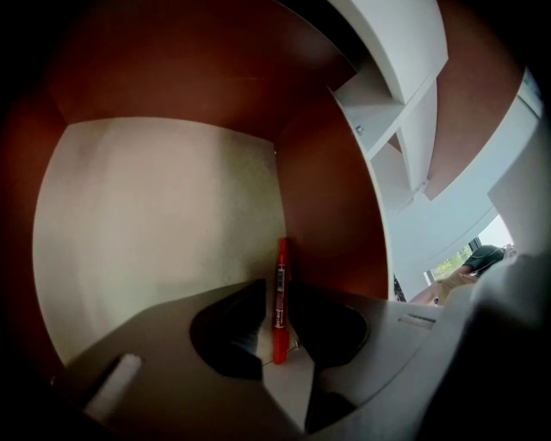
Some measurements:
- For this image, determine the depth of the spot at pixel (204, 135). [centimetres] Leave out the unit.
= 11.4
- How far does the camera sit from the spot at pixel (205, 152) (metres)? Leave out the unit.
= 0.113
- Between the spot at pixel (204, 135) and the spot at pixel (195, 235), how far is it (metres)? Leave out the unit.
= 0.104
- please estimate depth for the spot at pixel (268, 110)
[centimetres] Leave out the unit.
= 12.0
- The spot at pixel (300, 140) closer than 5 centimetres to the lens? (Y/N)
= N
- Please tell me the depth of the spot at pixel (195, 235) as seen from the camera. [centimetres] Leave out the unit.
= 9.6
